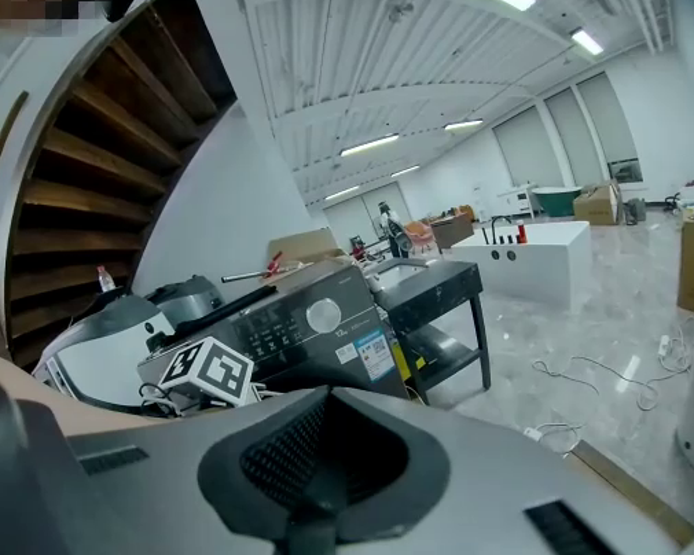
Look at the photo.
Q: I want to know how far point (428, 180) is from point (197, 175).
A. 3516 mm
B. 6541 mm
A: B
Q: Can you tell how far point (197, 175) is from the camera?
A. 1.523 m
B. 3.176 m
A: A
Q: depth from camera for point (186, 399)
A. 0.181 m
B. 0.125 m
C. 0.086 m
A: A
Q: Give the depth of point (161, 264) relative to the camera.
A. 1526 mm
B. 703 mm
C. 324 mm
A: A
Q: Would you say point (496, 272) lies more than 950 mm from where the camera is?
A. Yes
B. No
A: A
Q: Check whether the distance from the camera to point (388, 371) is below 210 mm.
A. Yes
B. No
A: B
